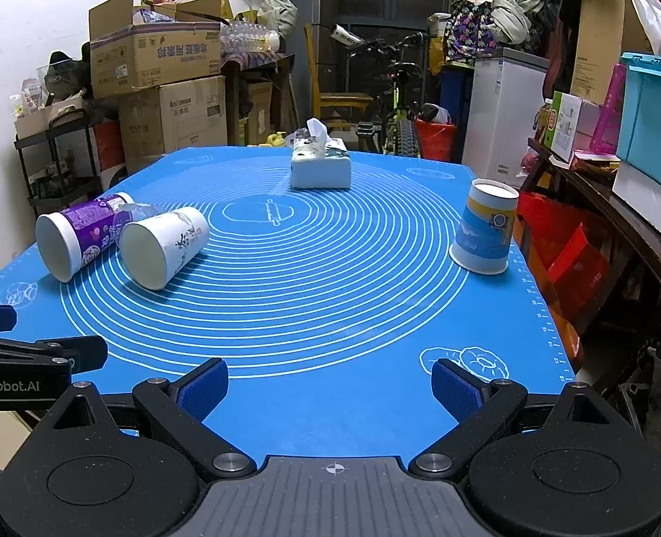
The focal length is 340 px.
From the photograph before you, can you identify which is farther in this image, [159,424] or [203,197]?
[203,197]

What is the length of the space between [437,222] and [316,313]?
0.746 ft

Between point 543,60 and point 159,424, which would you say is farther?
point 543,60

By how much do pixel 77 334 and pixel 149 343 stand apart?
0.268 feet

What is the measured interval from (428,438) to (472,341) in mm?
98

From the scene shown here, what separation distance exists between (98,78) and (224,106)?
1.828 ft

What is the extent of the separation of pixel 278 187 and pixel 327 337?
318 mm

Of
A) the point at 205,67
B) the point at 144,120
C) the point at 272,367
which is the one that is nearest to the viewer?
the point at 272,367

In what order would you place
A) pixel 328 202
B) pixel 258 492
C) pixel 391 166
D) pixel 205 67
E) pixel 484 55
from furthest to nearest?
pixel 484 55 → pixel 205 67 → pixel 391 166 → pixel 328 202 → pixel 258 492

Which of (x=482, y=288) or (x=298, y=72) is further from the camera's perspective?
(x=298, y=72)

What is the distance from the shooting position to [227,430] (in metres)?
0.18

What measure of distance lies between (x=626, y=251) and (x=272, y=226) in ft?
2.18

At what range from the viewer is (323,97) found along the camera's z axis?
1973mm

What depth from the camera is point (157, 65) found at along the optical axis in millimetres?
867

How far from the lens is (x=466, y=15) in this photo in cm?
154.0

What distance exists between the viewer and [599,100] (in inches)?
26.56

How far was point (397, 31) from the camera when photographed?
2.46m

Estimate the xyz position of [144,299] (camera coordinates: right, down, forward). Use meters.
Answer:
(-0.172, 0.027, 0.284)

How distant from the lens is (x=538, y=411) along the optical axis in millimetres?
78

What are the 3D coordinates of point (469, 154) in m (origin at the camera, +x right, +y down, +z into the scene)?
(0.777, -0.649, 1.749)

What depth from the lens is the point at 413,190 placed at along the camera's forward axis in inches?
20.22

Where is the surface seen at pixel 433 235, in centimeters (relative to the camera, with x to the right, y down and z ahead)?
(12.2, -3.9, 39.4)

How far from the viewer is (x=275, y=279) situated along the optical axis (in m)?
0.31
